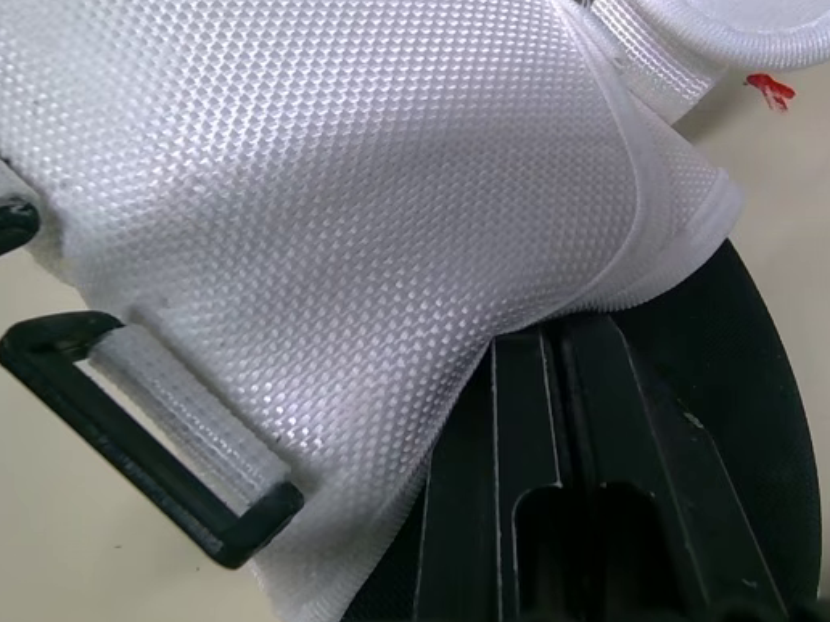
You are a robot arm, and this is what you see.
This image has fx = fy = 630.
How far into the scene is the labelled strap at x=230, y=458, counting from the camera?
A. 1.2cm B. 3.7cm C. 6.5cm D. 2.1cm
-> C
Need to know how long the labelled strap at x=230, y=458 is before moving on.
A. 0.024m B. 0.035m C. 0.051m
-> A
